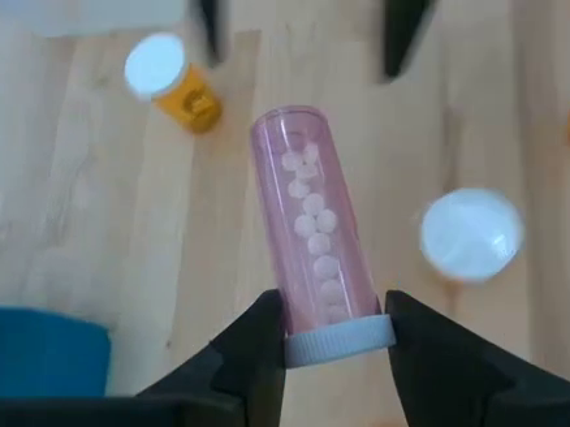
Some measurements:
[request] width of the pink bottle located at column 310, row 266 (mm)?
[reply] 22 mm
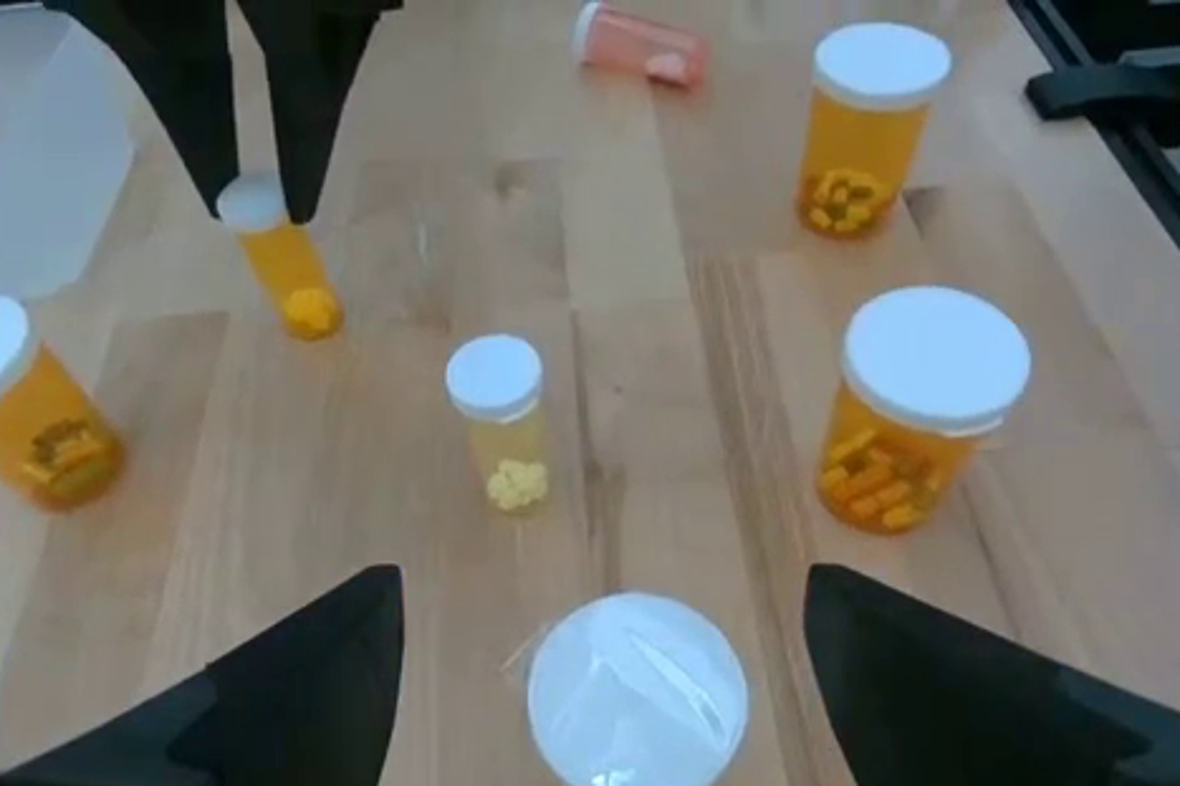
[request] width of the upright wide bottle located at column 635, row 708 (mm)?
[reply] 45 mm
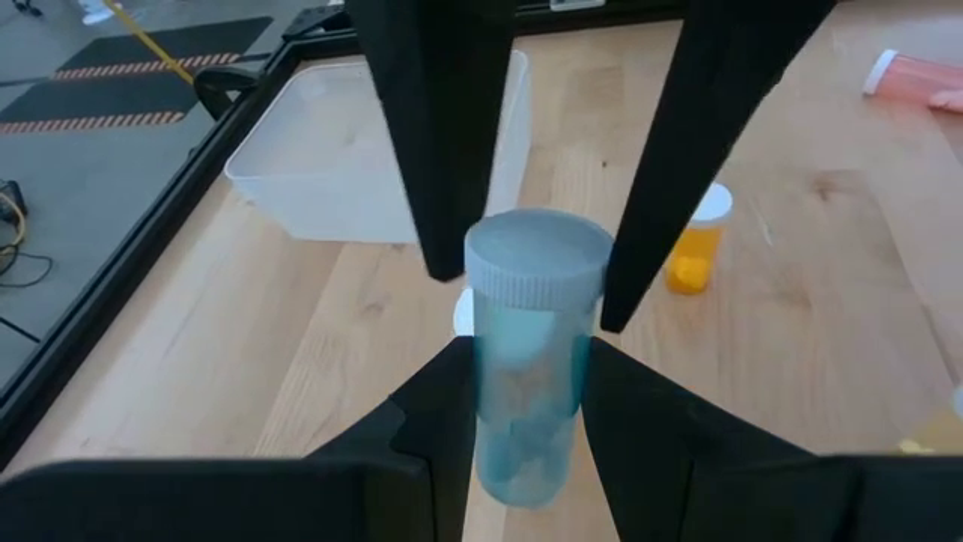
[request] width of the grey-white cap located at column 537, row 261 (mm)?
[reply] 23 mm
